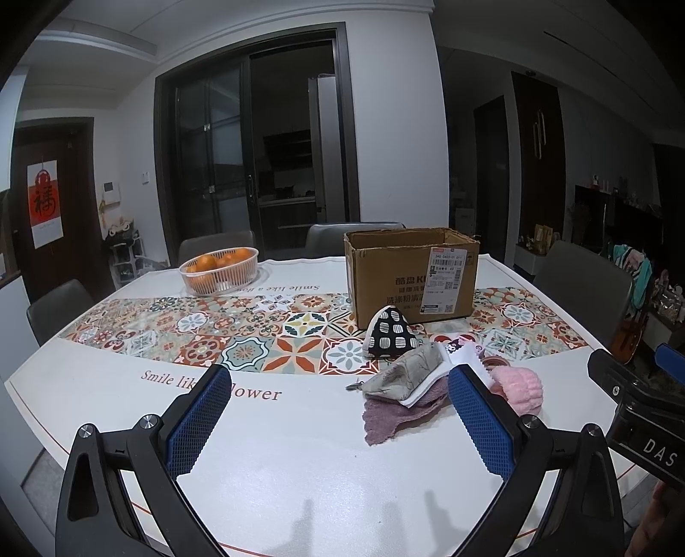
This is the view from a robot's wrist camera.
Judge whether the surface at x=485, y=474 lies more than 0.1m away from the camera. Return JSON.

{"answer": true}

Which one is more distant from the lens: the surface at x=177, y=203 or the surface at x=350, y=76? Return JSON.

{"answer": "surface at x=177, y=203"}

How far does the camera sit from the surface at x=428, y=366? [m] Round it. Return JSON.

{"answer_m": 0.3}

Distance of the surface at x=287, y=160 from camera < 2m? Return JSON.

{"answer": false}

